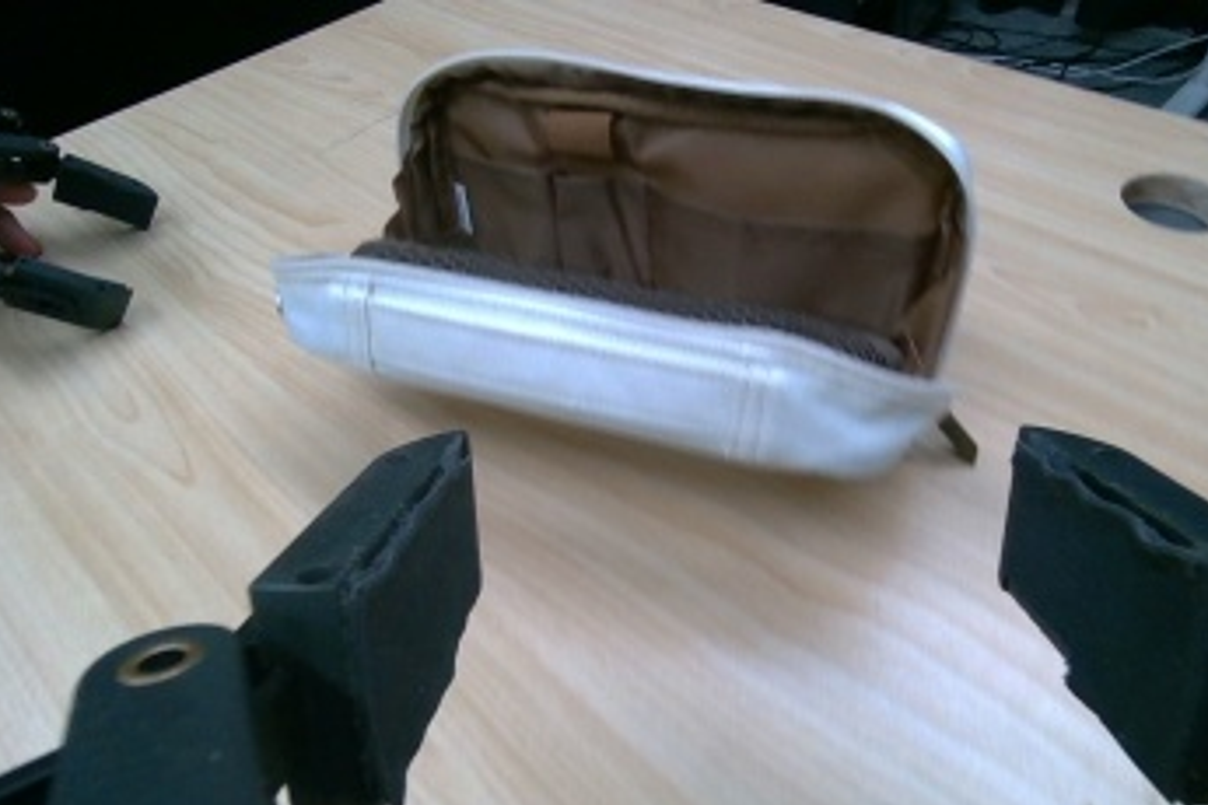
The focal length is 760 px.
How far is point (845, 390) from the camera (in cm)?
19.7
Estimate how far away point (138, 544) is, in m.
0.27
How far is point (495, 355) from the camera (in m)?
0.22
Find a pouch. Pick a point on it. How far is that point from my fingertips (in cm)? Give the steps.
Where the fingertips would meet: at (734, 464), depth ~ 11.2 cm
Pouch: at (663, 267), depth ~ 30.7 cm
Forward = object depth - fingertip depth = 30.7 - 11.2 = 19.5 cm
Right of the fingertips ~ -1.3 cm
Down from the fingertips ~ -6.8 cm
Distance = sqrt(forward**2 + right**2 + down**2) = sqrt(19.5**2 + (-1.3)**2 + (-6.8)**2) = 20.7 cm
